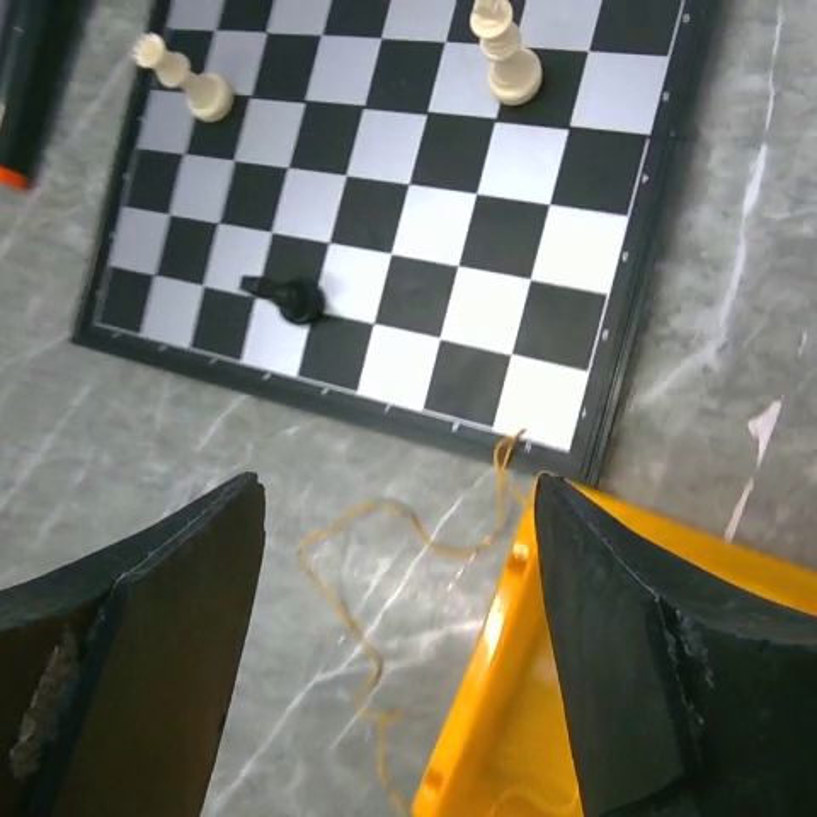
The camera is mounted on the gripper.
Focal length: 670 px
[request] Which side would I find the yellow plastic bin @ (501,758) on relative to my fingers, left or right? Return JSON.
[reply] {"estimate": "right"}
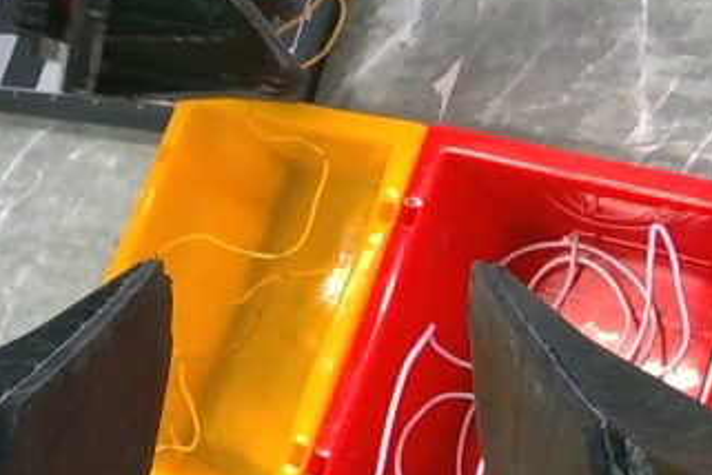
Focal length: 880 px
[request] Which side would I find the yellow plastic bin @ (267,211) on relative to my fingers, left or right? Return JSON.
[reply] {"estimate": "left"}
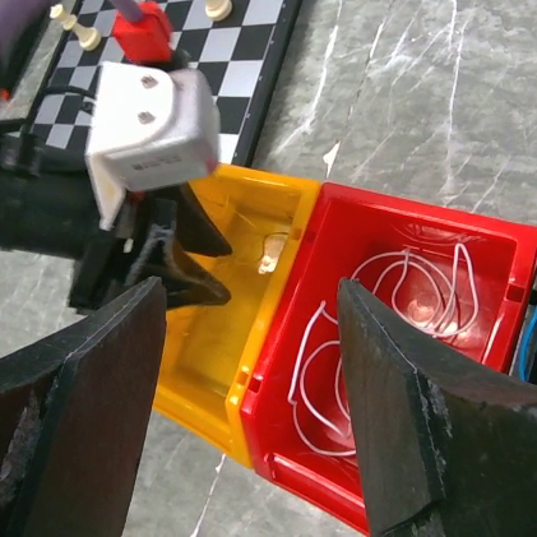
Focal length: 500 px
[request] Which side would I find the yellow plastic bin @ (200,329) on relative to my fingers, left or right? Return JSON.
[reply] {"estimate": "left"}
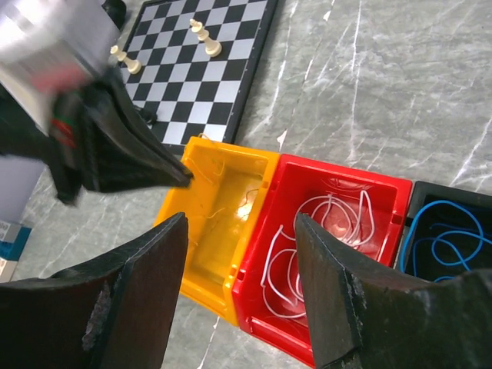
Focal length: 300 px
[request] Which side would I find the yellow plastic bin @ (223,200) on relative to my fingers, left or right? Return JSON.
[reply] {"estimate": "left"}
